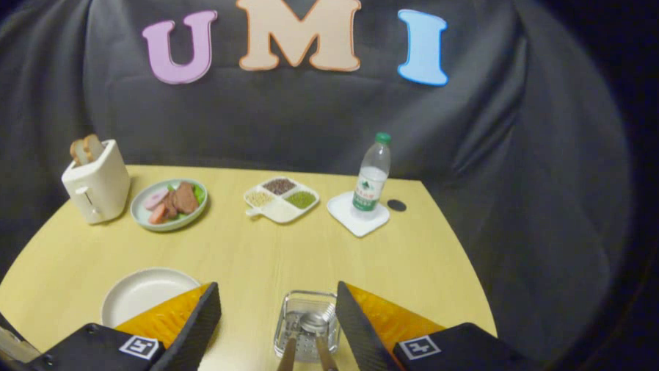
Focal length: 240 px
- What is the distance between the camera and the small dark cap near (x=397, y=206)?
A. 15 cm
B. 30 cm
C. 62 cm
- C.
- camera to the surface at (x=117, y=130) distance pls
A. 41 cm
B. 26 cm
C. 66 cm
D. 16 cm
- C.
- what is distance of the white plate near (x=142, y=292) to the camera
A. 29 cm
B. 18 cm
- A.
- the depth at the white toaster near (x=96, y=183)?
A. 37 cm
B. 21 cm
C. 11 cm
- A.
